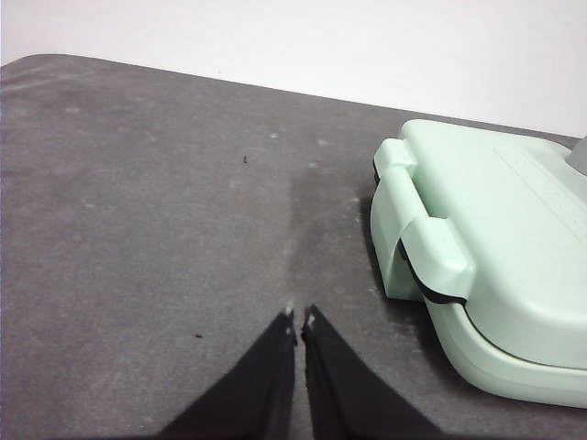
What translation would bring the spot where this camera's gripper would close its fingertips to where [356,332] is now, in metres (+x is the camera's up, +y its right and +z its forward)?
(-0.044, 0.036, 0.150)

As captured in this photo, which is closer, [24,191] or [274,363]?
[274,363]

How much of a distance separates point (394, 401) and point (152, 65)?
0.702 meters

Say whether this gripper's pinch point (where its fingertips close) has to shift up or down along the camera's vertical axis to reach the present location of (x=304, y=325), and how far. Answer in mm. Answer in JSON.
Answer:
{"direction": "down", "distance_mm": 35}

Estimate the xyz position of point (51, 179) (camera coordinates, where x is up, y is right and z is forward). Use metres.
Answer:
(0.036, -0.214, 0.361)

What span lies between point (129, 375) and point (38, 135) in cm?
31.3

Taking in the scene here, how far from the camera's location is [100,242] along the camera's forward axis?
11.97 inches

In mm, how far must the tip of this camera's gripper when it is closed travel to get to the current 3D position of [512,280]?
136

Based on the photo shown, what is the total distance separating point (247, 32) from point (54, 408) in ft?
1.923

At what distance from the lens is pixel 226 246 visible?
0.324m

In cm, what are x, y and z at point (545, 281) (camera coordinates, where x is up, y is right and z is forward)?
(-3.1, 12.4, 21.1)

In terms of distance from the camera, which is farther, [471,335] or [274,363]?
[471,335]

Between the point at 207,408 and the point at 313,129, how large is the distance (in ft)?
1.688

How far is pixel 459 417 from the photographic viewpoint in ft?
0.764

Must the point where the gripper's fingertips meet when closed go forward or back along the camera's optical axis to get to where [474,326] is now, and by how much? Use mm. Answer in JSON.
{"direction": "forward", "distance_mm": 98}

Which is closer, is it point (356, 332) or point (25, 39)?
point (356, 332)

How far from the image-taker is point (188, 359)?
0.771 ft

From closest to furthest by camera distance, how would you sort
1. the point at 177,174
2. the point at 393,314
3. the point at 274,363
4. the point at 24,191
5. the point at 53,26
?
the point at 274,363 < the point at 393,314 < the point at 24,191 < the point at 177,174 < the point at 53,26

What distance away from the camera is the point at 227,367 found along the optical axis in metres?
0.235

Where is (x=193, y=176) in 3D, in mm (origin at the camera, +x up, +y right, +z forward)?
(43, -104, 406)

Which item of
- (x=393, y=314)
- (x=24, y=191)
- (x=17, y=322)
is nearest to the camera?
(x=17, y=322)

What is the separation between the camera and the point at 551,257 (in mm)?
230

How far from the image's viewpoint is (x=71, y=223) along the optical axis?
0.317 m

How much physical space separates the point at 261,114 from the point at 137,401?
440mm

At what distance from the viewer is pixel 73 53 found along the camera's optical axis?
0.654m

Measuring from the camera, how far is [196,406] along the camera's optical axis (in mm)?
74

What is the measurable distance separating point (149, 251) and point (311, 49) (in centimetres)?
47.9
